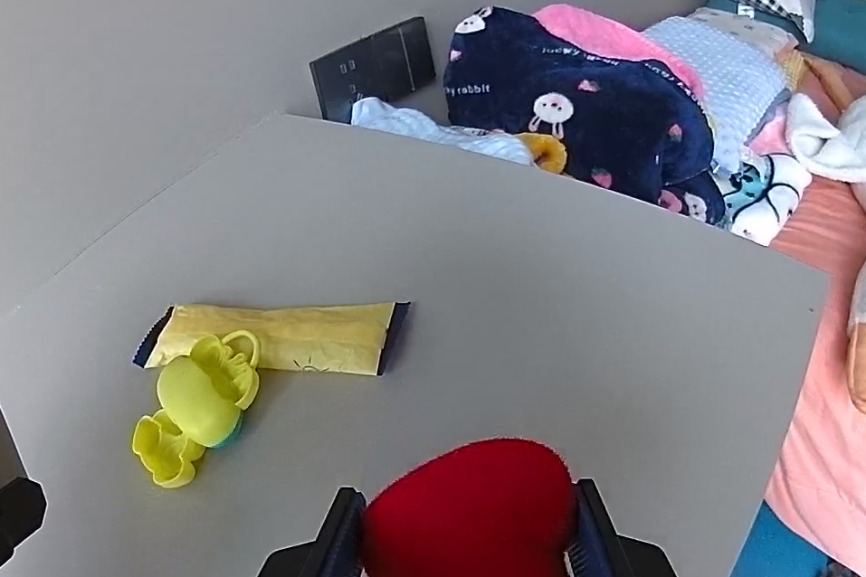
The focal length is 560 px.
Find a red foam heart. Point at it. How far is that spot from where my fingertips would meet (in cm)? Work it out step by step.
Where the fingertips would meet: at (471, 514), depth ≈ 12.9 cm
Red foam heart: at (462, 543), depth ≈ 10.2 cm
Ahead = object depth − fingertip depth = 10.2 − 12.9 = -2.7 cm
Right of the fingertips ≈ -0.2 cm
Down from the fingertips ≈ -0.2 cm
Total distance = √(ahead² + right² + down²) = √((-2.7)² + (-0.2)² + (-0.2)²) = 2.7 cm
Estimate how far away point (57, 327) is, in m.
0.32
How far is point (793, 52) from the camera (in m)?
1.11
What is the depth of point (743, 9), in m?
1.29
